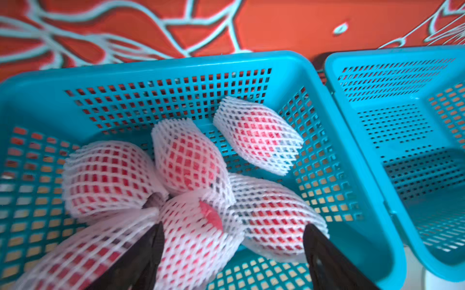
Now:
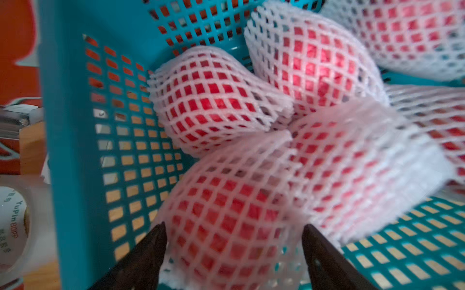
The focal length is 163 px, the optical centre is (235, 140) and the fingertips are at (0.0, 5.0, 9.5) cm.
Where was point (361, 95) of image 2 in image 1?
[213, 185]
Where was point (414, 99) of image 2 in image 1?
[250, 189]
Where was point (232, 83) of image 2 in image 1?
[119, 175]
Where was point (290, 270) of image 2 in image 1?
out of view
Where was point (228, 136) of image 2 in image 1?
[112, 211]
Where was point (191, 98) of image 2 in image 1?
[85, 184]
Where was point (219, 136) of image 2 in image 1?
[104, 211]
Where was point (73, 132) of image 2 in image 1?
out of view
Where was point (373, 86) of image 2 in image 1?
[220, 181]
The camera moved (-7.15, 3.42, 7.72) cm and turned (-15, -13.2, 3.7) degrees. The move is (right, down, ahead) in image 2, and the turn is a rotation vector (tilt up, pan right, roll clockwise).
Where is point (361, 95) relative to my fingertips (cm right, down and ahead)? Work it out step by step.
Match in image 1: (213, 185)
Lens distortion: small
Corrected for the turn = (213, 185) rotated by (15, 13.2, -3.7) degrees = (253, 141)
Disparity in x = 253 - 361 = -108 px
Pixels from centre = 253 - 235 = 18 px
Depth = (focal length * move right - pixels from centre * move ahead) / disparity = (163 * (-7.15) - 18 * 7.72) / (-108) = (-1165.45 - 138.96) / (-108) = -1304.41 / (-108) = 12.1 cm
Right of the camera: about 9.4 cm
Down from the camera: about -3.1 cm
From the fingertips = (right, down, depth) - fingertips = (9.4, -3.1, 12.1) - (0.0, 5.0, 9.5) = (9.4, -8.1, 2.6) cm
Between the fingers? no
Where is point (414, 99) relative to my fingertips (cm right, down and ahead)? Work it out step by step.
Match in image 1: (250, 189)
Lens distortion: small
Corrected for the turn = (250, 189) rotated by (15, 13.2, -3.7) degrees = (290, 144)
Disparity in x = 290 - 414 = -124 px
Pixels from centre = 290 - 235 = 55 px
Depth = (focal length * move right - pixels from centre * move ahead) / disparity = (163 * (-7.15) - 55 * 7.72) / (-124) = (-1165.45 - 424.6) / (-124) = -1590.05 / (-124) = 12.8 cm
Right of the camera: about 14.2 cm
Down from the camera: about -3.0 cm
From the fingertips = (right, down, depth) - fingertips = (14.2, -3.0, 12.8) - (0.0, 5.0, 9.5) = (14.2, -8.0, 3.3) cm
Between the fingers? no
